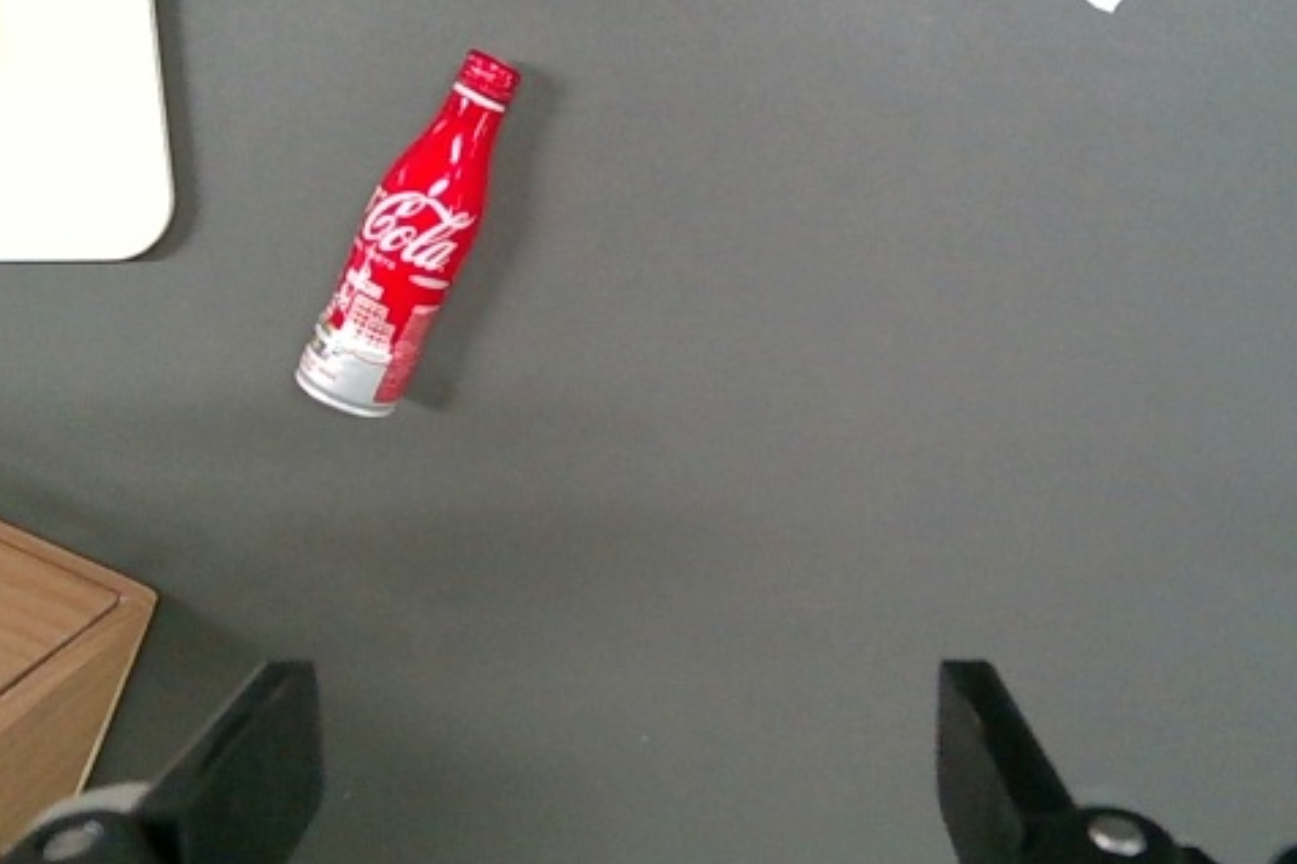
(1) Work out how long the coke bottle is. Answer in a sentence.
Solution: At its longest, the coke bottle measures roughly 187 mm.
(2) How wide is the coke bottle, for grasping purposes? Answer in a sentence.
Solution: The breadth of the coke bottle is about 52 mm.
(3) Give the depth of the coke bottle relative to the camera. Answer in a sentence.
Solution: Judging by eye, the coke bottle is 499 mm from the camera.
